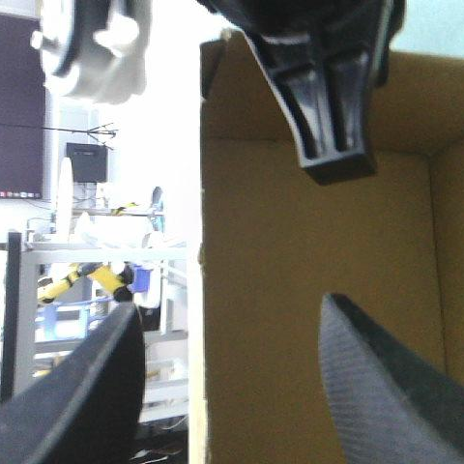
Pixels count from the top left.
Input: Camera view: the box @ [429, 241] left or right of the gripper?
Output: right
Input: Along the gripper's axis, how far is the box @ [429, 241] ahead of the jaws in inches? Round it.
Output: 8
